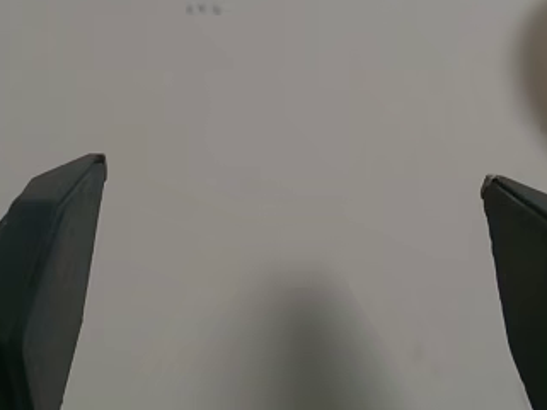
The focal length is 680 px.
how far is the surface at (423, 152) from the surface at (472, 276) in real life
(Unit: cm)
Somewhere around 4.6 centimeters.

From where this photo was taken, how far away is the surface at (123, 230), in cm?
I'd say 19.4 centimeters.

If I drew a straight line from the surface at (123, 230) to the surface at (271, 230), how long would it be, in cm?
It comes to 4.3 centimeters.

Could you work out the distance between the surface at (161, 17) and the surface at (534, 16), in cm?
14.3 centimeters

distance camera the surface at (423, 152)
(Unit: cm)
I'd say 21.3 centimeters.

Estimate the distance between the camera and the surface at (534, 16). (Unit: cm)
Approximately 25.0 centimeters.

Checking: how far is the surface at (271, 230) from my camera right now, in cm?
Roughly 19.7 centimeters from the viewpoint.

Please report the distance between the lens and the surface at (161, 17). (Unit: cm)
26.3 centimeters.

